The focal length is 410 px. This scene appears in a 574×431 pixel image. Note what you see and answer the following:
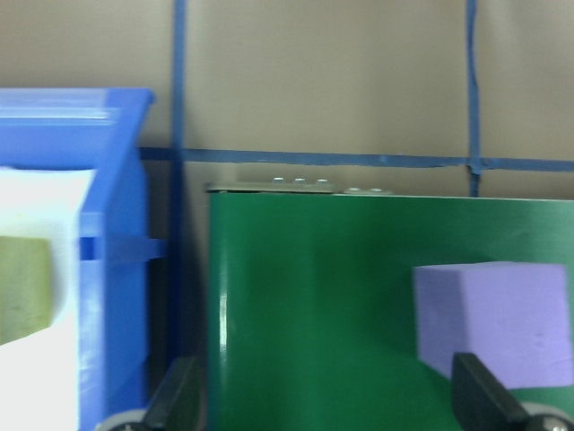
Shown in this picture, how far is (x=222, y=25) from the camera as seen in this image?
0.333 meters

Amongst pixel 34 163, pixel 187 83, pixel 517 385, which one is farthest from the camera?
pixel 187 83

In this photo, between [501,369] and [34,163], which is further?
[34,163]

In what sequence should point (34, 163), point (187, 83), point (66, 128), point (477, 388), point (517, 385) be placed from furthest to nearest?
point (187, 83), point (34, 163), point (66, 128), point (517, 385), point (477, 388)

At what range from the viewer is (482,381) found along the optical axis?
0.395 ft

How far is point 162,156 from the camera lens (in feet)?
1.055

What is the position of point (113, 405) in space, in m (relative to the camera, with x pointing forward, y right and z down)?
(0.197, -0.084, 0.090)

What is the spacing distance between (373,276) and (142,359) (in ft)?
0.532

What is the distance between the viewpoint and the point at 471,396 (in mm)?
125

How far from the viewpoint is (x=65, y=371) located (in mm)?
275

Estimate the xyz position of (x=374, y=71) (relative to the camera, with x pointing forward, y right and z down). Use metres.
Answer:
(0.340, 0.069, -0.118)

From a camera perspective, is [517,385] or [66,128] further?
[66,128]

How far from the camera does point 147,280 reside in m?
0.313

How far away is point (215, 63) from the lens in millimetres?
330

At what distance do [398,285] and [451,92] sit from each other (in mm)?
181

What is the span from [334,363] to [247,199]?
113 millimetres

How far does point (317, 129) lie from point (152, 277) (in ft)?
0.566

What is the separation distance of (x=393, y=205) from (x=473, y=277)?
66 millimetres

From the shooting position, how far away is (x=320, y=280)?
25.6 cm

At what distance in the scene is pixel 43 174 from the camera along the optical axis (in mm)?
283

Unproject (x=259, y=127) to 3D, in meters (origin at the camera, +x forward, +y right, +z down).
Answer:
(0.330, -0.025, -0.070)

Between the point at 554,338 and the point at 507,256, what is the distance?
0.061m

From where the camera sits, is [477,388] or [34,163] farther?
[34,163]
